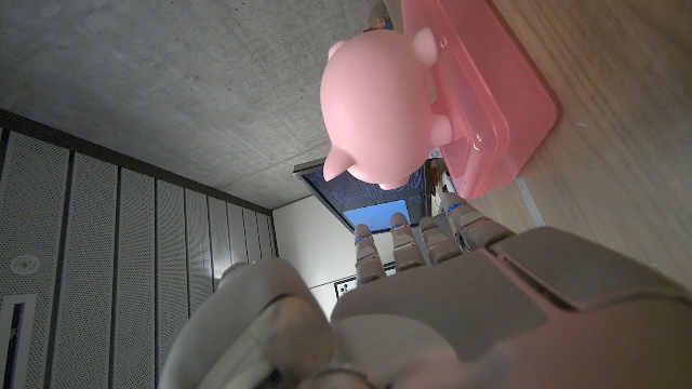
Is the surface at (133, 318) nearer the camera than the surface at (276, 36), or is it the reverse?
the surface at (276, 36)

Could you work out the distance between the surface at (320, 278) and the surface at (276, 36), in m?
1.91 m

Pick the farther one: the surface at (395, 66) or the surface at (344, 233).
the surface at (344, 233)

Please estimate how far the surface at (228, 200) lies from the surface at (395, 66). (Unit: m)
2.25 m

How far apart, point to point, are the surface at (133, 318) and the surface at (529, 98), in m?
1.76 m

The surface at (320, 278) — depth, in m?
2.40 m

